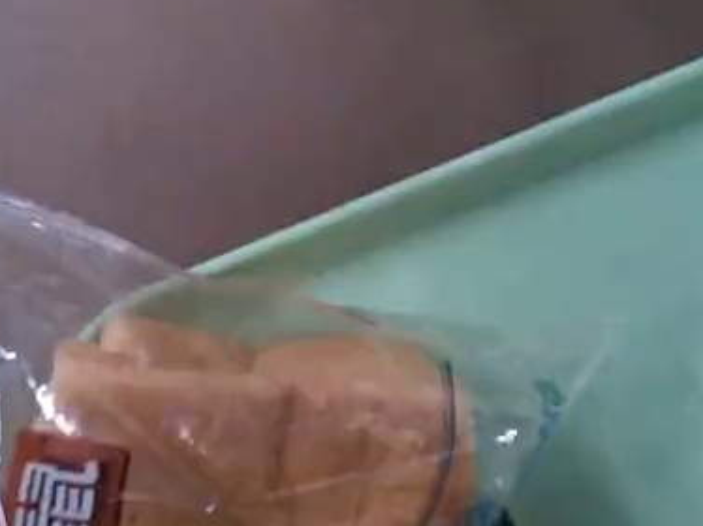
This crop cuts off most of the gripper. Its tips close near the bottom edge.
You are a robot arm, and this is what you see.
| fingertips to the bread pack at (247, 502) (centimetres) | 4.2 |
